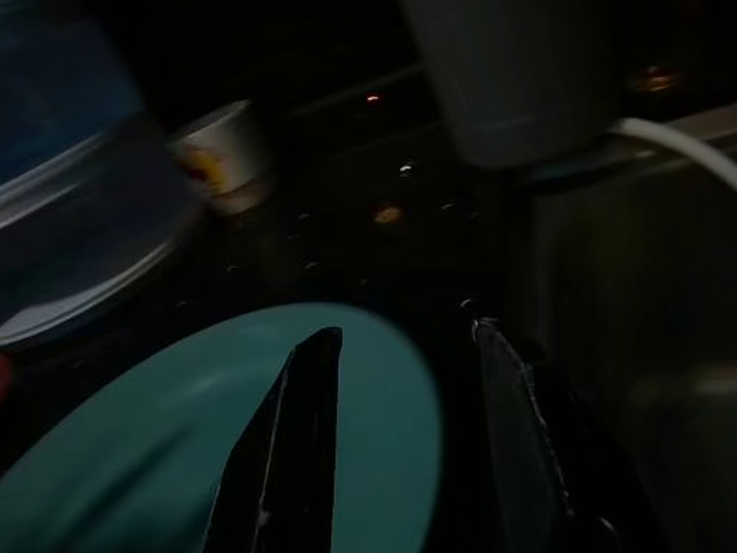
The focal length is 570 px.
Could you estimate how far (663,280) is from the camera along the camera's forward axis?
1.255ft

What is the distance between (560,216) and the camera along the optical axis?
1.211ft

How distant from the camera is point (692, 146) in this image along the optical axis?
0.347m

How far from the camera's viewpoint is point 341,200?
17.66 inches

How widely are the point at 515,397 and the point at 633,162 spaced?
1.106ft

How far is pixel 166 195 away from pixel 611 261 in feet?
1.183

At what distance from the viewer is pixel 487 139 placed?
1.188 ft

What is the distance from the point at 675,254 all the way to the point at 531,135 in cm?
12.9

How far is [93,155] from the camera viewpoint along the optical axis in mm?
423

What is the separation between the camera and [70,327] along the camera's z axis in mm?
450

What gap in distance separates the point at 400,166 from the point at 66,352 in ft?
0.960

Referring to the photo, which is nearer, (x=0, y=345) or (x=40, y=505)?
(x=40, y=505)

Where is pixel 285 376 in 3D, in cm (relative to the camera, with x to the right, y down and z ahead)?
(-1.3, 1.5, 8.8)

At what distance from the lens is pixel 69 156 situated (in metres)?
0.413

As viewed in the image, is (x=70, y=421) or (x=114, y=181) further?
(x=114, y=181)

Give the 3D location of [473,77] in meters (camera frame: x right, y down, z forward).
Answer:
(0.065, -0.122, 0.342)

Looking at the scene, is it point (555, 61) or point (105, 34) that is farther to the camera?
point (105, 34)
